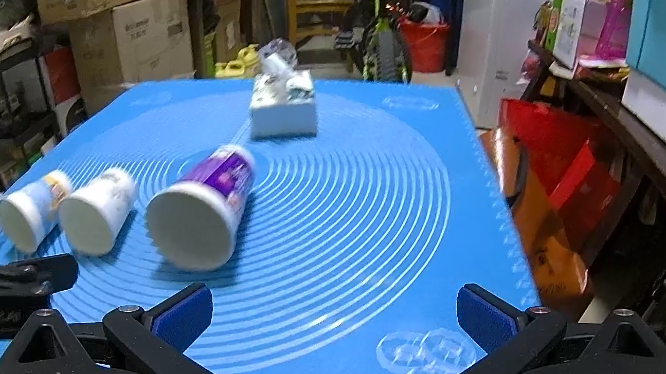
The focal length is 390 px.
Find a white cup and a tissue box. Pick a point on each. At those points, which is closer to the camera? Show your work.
White cup: at (94, 214), depth ≈ 30.2 cm
Tissue box: at (280, 112), depth ≈ 50.1 cm
Compare the depths: 30.2 < 50.1
Closer to the camera: white cup
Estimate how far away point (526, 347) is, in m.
0.07
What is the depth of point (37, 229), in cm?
30.4
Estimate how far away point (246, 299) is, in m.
0.29
